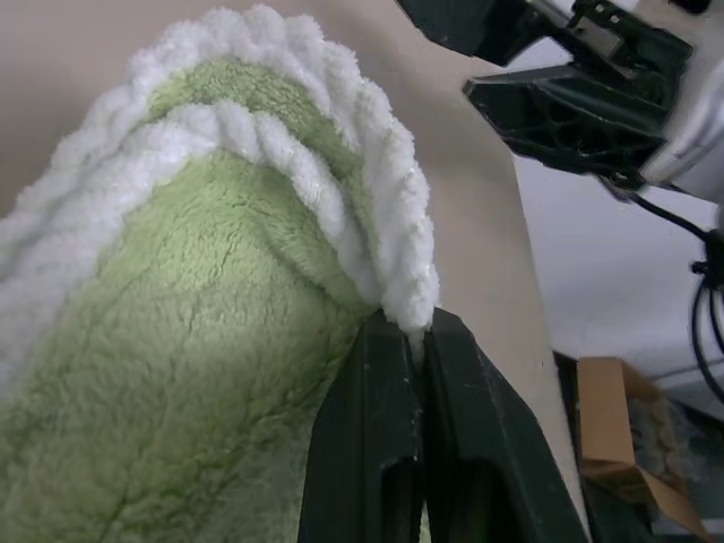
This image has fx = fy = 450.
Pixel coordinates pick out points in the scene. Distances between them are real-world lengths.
Q1. Can you estimate how far the spot at pixel (184, 328) is from the spot at pixel (196, 278)?
A1. 11 millimetres

Q2. please estimate depth for the spot at pixel (510, 421)
A2. 65 millimetres

Q3. am i right that the spot at pixel (663, 63) is further from camera than the spot at pixel (184, 328)
Answer yes or no.
A3. yes

